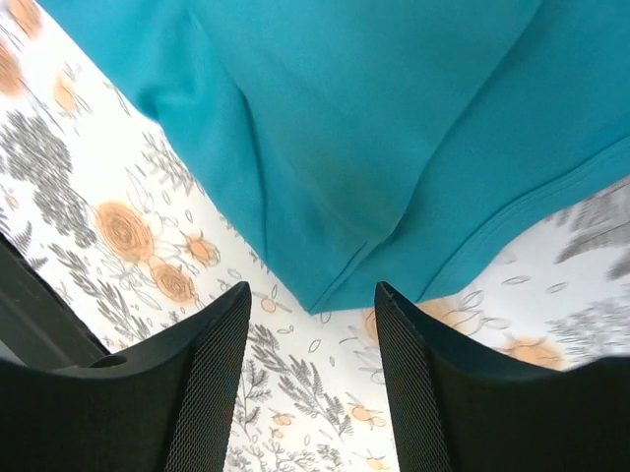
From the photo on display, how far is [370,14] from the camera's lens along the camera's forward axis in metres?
0.125

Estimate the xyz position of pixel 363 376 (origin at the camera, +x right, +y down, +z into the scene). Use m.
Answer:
(0.027, 0.077, 0.218)

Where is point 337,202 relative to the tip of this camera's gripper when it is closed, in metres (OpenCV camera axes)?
(0.010, -0.035, 0.008)

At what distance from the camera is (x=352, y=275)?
0.601ft

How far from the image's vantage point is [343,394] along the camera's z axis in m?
0.232

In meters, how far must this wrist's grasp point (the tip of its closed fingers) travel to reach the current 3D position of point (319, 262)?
0.036

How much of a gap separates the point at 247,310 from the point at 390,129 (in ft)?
0.272

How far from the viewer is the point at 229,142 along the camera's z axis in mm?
168

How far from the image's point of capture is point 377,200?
15.5 centimetres

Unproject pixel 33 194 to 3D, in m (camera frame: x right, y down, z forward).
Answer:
(-0.178, -0.029, 0.242)

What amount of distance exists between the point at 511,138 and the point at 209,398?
0.413 feet

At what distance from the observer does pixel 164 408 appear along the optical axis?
2.57 inches

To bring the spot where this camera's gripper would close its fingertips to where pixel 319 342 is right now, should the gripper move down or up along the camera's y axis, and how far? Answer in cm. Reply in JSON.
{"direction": "down", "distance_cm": 3.8}

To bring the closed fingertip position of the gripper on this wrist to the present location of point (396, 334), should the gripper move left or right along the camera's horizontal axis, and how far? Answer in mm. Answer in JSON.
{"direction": "right", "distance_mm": 24}

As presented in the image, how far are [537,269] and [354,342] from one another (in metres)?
0.097

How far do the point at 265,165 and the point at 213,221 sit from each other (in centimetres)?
4.9

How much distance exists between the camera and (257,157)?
170 millimetres

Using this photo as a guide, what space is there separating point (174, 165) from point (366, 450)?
0.692ft

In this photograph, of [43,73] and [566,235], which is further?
[43,73]

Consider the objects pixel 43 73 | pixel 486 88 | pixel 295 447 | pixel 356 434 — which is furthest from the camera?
pixel 295 447

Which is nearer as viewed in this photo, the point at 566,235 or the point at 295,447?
the point at 566,235

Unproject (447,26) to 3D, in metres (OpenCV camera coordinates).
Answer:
(0.042, -0.068, 0.122)

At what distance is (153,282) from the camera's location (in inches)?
9.56

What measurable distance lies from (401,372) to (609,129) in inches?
4.05

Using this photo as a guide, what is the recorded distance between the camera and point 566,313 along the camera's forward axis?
6.26 inches

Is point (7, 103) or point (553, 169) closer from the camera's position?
point (553, 169)

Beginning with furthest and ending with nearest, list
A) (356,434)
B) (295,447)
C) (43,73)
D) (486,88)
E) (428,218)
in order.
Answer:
(295,447) → (356,434) → (43,73) → (428,218) → (486,88)
